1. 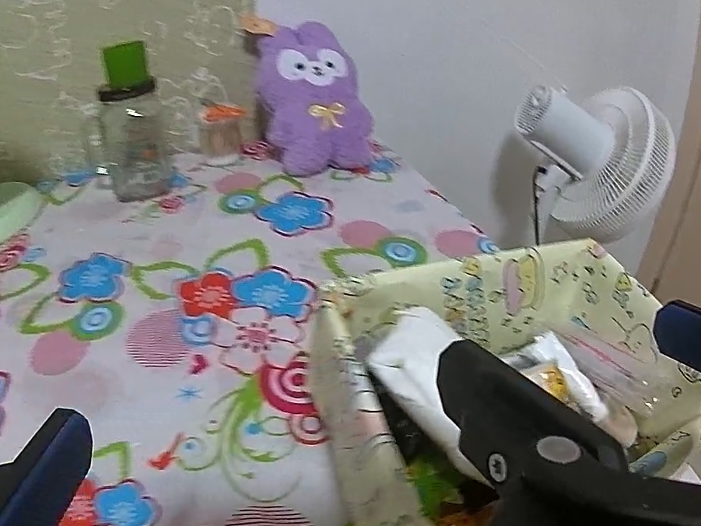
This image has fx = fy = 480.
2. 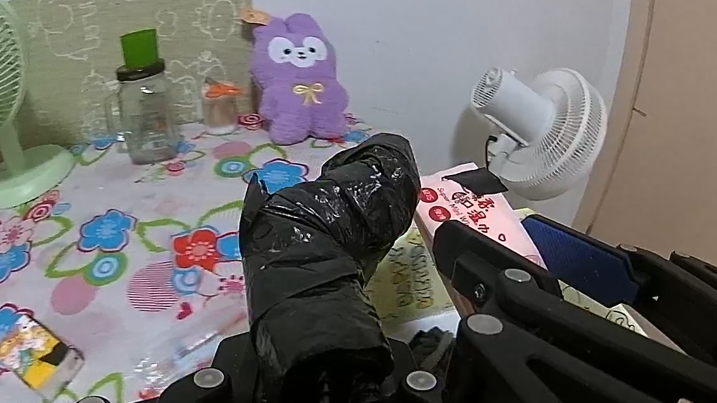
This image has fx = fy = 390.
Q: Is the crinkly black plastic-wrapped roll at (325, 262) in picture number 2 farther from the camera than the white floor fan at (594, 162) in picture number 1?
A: no
